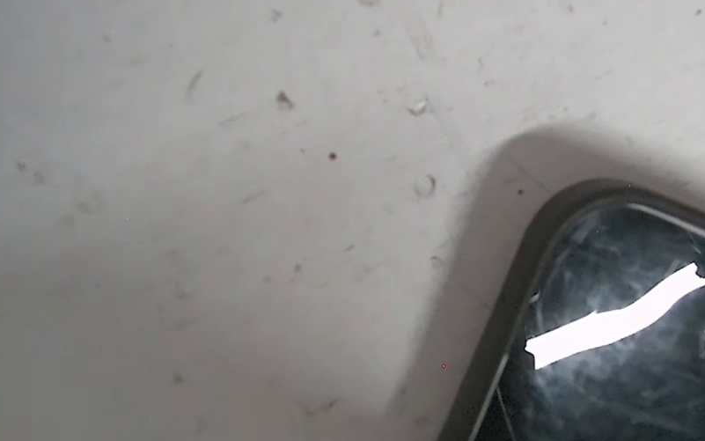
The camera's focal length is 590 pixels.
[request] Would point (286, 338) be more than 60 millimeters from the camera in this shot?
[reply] yes
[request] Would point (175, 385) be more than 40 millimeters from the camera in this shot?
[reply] yes
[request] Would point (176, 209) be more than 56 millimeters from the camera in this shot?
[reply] yes
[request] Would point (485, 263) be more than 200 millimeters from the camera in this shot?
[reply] no
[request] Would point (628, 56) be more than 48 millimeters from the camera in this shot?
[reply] yes
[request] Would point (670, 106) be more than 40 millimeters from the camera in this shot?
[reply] yes
